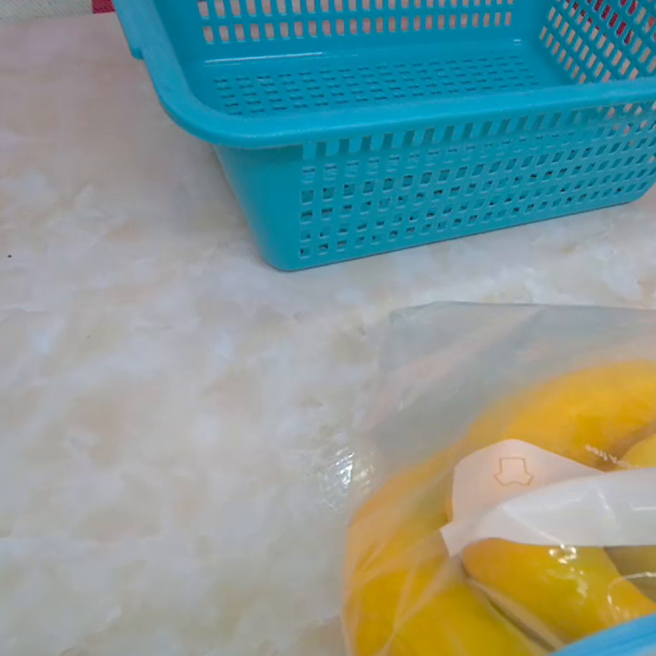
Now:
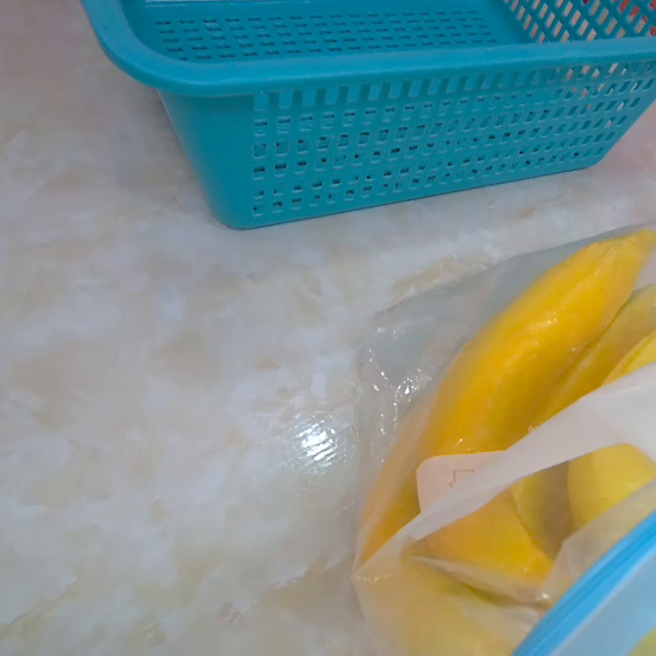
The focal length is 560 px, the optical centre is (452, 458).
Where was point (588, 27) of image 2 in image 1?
[629, 66]
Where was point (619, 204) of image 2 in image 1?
out of view
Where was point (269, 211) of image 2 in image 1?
[315, 253]
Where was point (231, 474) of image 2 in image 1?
[273, 510]
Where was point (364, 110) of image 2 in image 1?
[408, 155]
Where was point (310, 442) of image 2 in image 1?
[351, 479]
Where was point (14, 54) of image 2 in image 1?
[86, 115]
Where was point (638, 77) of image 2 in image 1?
out of view
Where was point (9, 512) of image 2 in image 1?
[63, 546]
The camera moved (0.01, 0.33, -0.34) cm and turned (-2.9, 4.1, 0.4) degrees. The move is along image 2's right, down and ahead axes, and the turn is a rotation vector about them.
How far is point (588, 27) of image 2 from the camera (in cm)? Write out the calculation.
In image 1: (629, 66)
Lens distortion: small, but non-square pixels can throw off triangulation
Estimated depth ≈ 40.9 cm
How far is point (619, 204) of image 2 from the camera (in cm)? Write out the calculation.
In image 1: out of view, so can't triangulate
Estimated depth ≈ 41.1 cm
